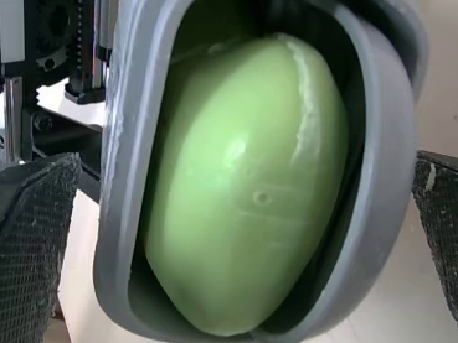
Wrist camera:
1. How wide is the green soap from the gripper's point of view, in m? Format: JSON
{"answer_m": 0.028}
2. How far is the case from the green soap, in m? Format: JSON
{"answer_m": 0.022}
